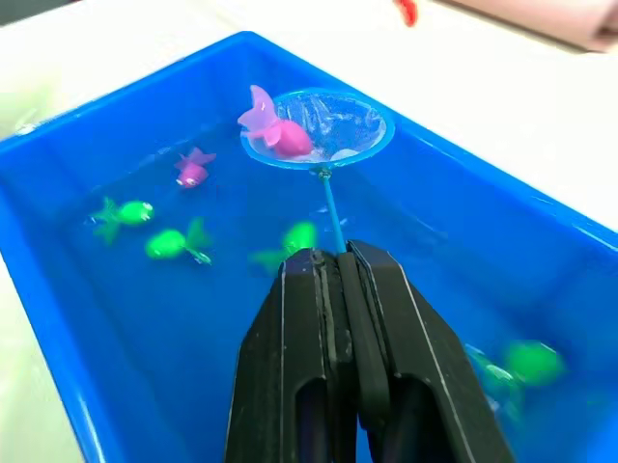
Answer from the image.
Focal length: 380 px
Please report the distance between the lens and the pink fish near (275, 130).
0.192 metres
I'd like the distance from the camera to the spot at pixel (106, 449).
0.122 metres
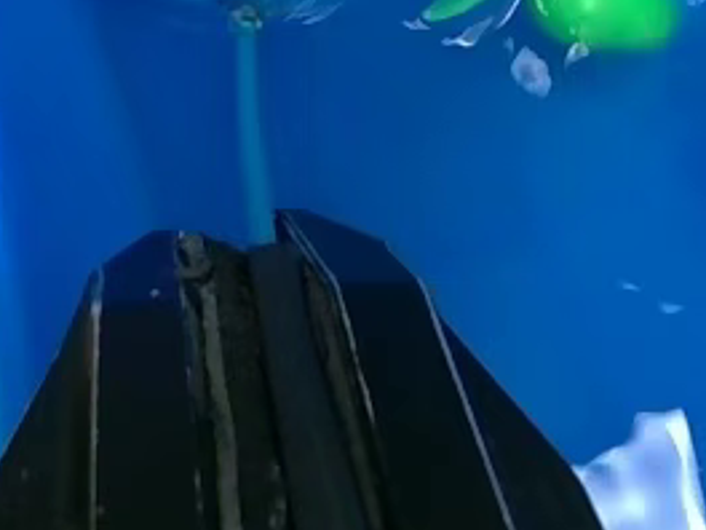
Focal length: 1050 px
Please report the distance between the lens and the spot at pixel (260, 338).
0.072 metres
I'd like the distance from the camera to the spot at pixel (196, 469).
0.062 metres
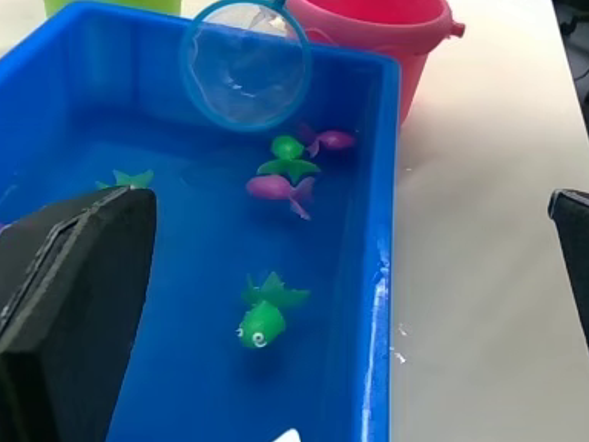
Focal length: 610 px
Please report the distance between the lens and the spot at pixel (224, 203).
0.332 metres
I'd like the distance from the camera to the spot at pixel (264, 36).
0.338 metres
